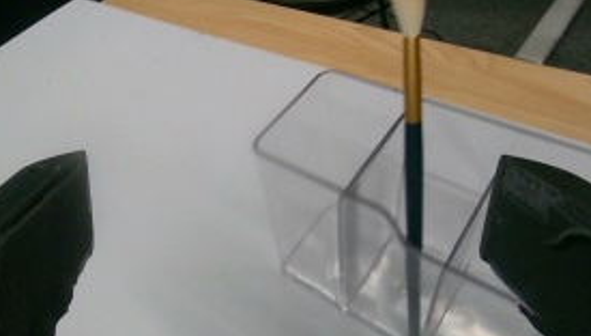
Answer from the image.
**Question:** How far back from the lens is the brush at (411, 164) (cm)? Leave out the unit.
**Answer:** 20.3

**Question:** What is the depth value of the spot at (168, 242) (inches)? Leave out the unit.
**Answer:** 11.2

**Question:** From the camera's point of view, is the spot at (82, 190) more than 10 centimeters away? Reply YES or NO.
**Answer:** NO.

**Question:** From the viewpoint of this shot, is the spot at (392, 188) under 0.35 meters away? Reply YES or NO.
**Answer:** YES.

